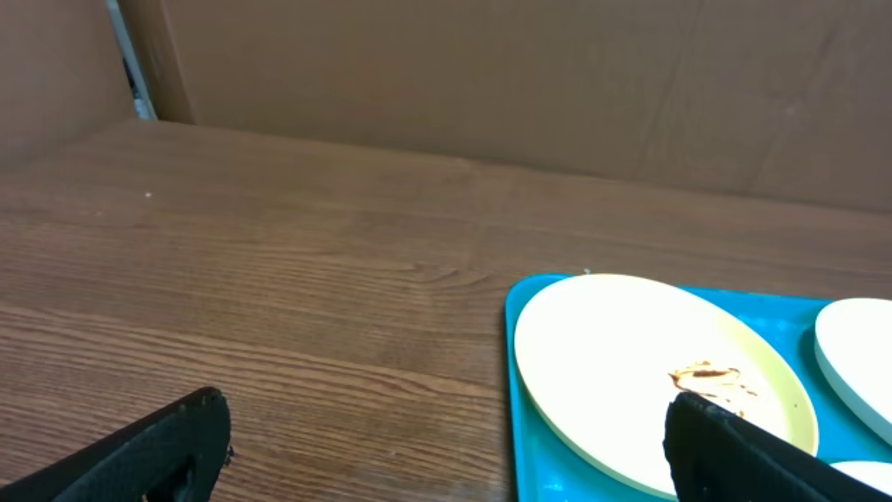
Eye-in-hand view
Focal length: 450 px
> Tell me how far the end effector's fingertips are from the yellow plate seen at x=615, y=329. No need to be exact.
28cm.
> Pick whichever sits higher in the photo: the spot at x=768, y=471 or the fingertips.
The fingertips.
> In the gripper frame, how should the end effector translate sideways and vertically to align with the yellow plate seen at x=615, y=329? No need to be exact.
13cm to the right, 13cm down.
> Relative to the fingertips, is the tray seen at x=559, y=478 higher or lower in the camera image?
Lower.
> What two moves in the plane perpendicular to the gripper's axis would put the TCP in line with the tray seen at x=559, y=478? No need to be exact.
6cm to the right, 15cm down.
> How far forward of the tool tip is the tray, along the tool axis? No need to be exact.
10cm.
